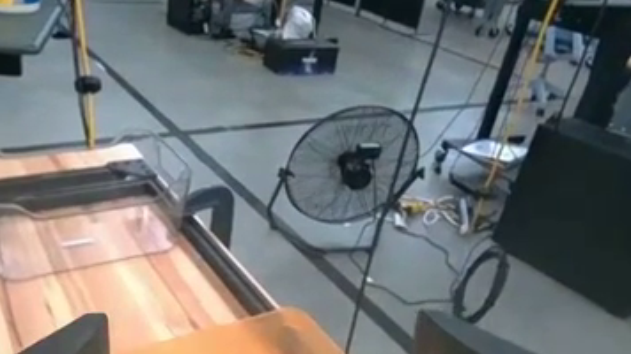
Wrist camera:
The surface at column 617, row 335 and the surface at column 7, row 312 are 87.0 in apart.
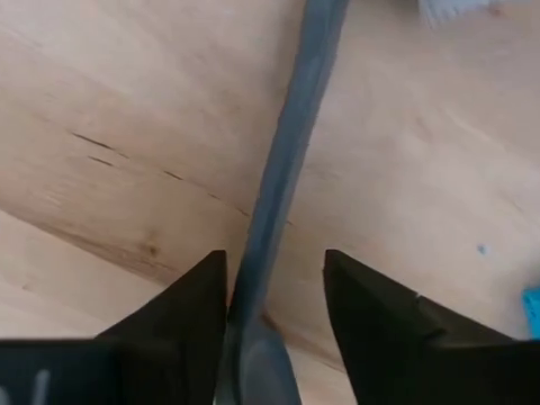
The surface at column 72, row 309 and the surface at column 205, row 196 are 2.3 in apart.
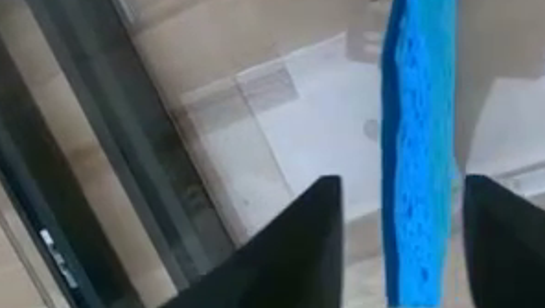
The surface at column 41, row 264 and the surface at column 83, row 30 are 4.8 in apart.
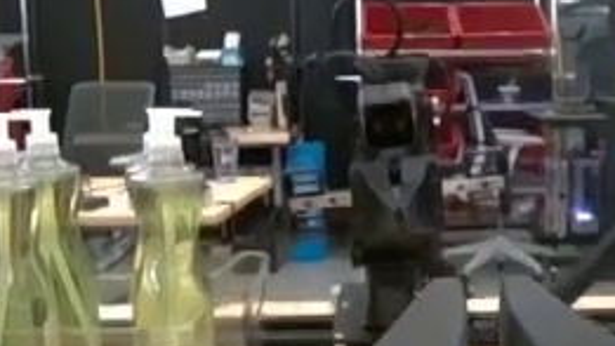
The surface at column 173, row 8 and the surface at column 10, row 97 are 44.2 in apart.
